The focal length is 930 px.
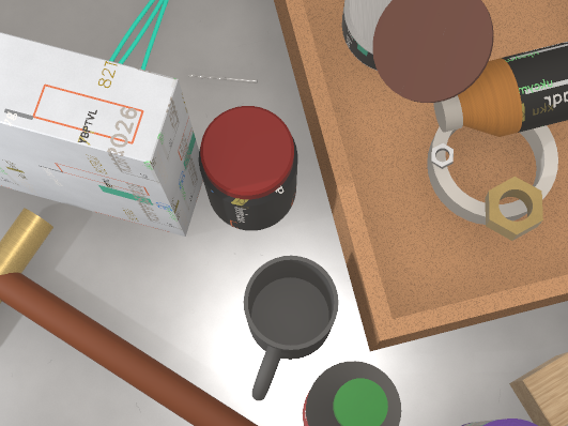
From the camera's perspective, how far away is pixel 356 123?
0.742 meters

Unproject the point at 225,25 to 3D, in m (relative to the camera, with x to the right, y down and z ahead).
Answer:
(-0.049, -0.155, 0.766)

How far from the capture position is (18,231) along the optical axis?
0.696 meters

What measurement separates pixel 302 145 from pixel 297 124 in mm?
17

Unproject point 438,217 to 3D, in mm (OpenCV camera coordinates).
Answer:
(120, 4, 723)

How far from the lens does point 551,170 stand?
0.708 metres

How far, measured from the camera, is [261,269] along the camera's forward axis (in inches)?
25.20

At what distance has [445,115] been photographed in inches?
26.58

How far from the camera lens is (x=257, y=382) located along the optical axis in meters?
0.635

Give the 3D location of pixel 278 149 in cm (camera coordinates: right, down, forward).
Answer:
(-0.4, -4.3, 63.1)

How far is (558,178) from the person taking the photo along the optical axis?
0.731m

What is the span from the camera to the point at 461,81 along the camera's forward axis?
26.26 inches

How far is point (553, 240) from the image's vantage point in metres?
0.719
